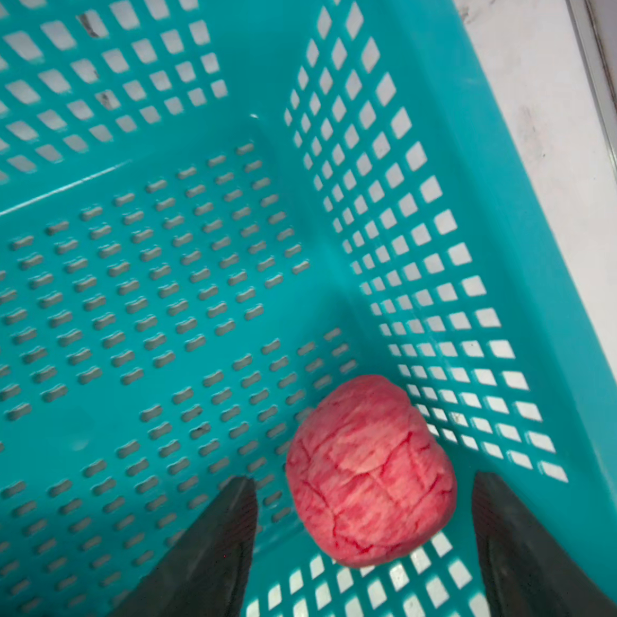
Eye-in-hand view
> Is the width of the pink food @ (371, 498) shorter than 1.2 inches?
no
> Which way must the pink food @ (371, 498) move to reach the teal basket @ (465, 146), left or right?
right
> quick one: in the image, would the pink food @ (371, 498) go down or up to get to the teal basket @ (465, 146)?
up
